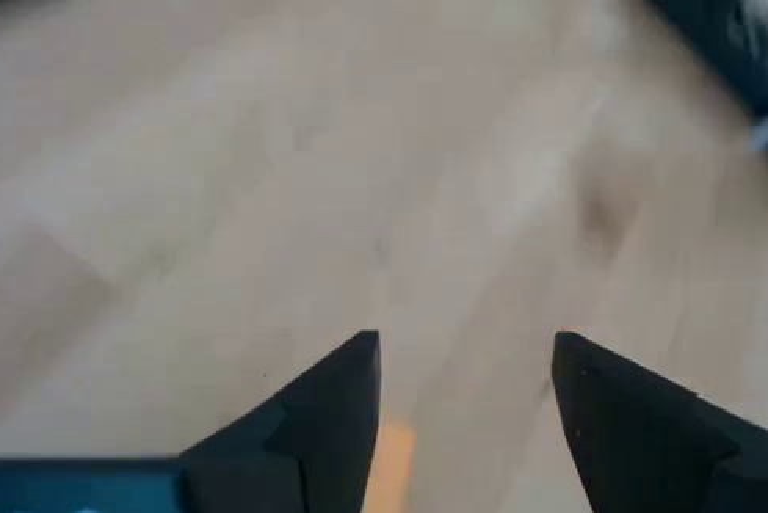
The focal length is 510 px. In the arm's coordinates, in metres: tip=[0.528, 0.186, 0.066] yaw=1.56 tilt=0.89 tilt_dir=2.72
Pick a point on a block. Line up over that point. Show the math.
Block: pixel (391, 469)
Going straight down, the gripper lands at: (350, 416)
Error right in the picture ~ 0.015 m
Error up in the picture ~ -0.017 m
Picture right, in the arm's axes = (cos(yaw), sin(yaw)) = (cos(1.56), sin(1.56)) = (0.011, 1.000)
Picture up, in the arm's axes = (-sin(yaw), cos(yaw)) = (-1.000, 0.011)
Move = error right * picture right + error up * picture up = 0.015 * (0.011, 1.000) + (-0.017) * (-1.000, 0.011) = (0.017, 0.015) m
Target = tip + move = (0.528, 0.186) + (0.017, 0.015) = (0.545, 0.201) m
Length of the move = sqrt(0.017**2 + 0.015**2) = 0.023 m
Lined up before the move (within 0.02 m)? 0.023 >= 0.02, so no
